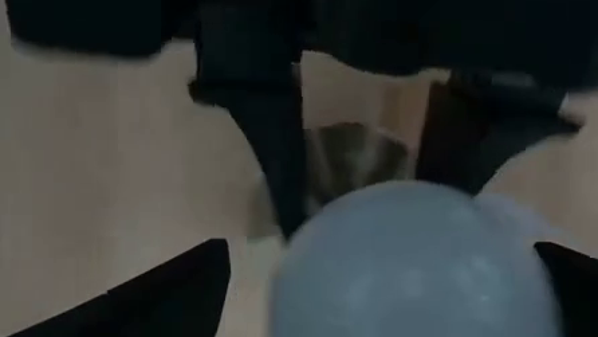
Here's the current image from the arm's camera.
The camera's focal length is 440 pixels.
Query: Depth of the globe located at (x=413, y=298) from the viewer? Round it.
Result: Approx. 8 centimetres.
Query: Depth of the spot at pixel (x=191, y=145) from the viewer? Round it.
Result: Approx. 22 centimetres.
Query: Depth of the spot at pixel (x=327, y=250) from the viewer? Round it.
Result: Approx. 9 centimetres.
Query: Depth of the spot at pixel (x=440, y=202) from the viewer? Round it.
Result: Approx. 9 centimetres.
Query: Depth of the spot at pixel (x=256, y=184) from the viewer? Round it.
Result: Approx. 22 centimetres.
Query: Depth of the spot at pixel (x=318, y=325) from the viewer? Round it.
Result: Approx. 8 centimetres.
